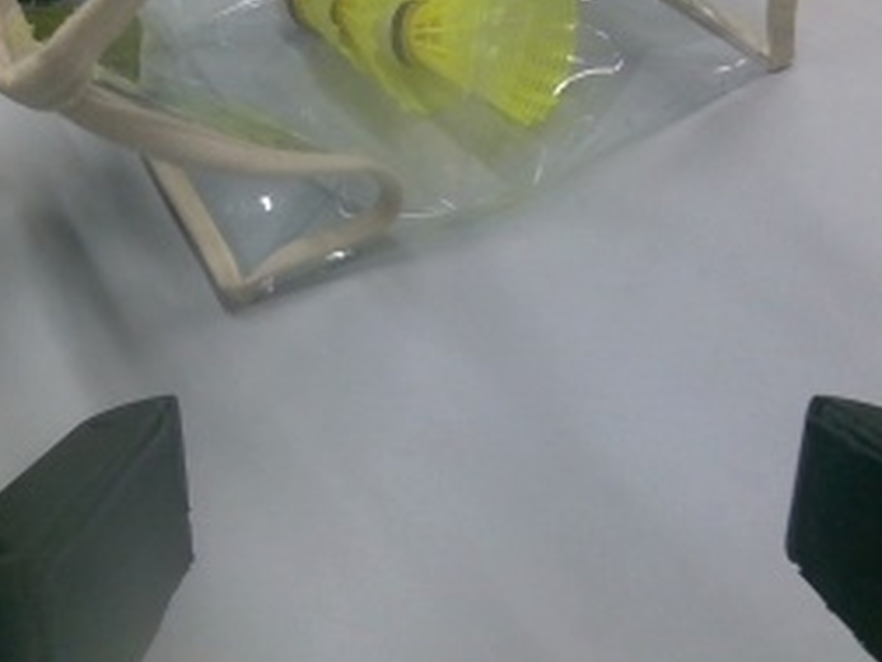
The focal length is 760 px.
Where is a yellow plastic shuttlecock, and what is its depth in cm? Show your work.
Position in the image: (484, 33)
Opposite edges: (393, 45), (572, 45)
Span in the image = 572 - 393 = 179 px
Physical span ≈ 7.1 cm
Distance from the camera = focal length × physical span / span in the image = 760 × 7.1 / 179 = 30.1 cm
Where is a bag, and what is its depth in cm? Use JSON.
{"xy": [351, 103], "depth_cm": 33.4}
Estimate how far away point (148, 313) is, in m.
0.279
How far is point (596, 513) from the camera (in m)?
0.212
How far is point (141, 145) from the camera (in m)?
0.169
